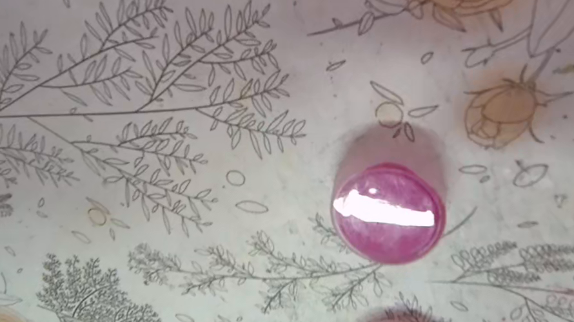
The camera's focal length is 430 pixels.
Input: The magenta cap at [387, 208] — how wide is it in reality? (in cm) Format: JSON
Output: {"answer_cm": 3.0}
